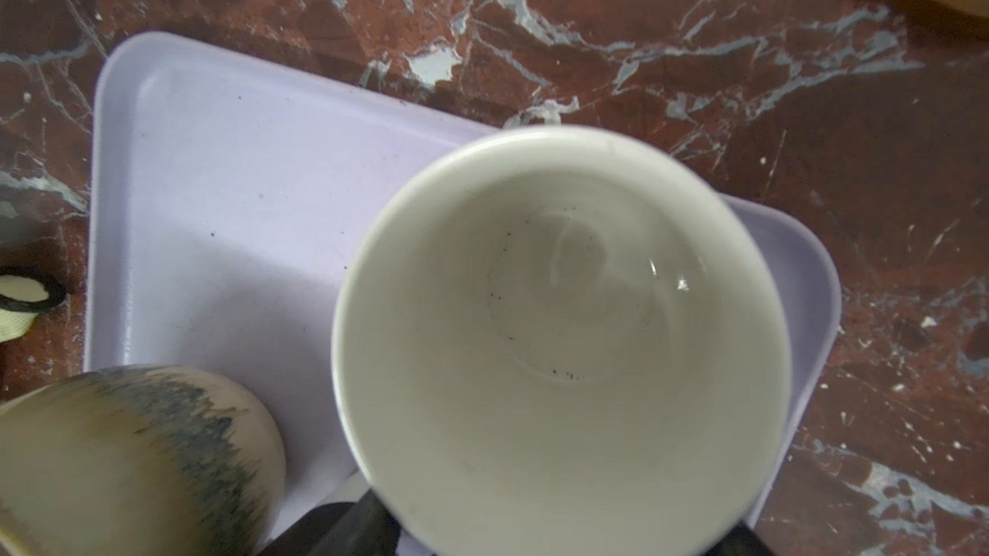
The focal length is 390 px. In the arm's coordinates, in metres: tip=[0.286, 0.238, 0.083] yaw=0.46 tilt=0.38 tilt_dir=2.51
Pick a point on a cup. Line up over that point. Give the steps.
Cup: pixel (143, 465)
Going straight down, the gripper lands at: (561, 375)
Gap right in the image ≈ -0.128 m
Gap up in the image ≈ -0.010 m
Image right, in the arm's axes = (cos(yaw), sin(yaw)) = (cos(0.46), sin(0.46)) = (0.896, 0.444)
Image up, in the arm's axes = (-sin(yaw), cos(yaw)) = (-0.444, 0.896)
Move = gap right · image right + gap up · image up = -0.128 · (0.896, 0.444) + (-0.010) · (-0.444, 0.896) = (-0.110, -0.066) m
Target = tip + move = (0.286, 0.238) + (-0.110, -0.066) = (0.176, 0.172) m
Length of the move = √((-0.110)² + (-0.066)²) = 0.128 m
Lined up already (within 0.02 m)? 0.128 ≥ 0.02, so no
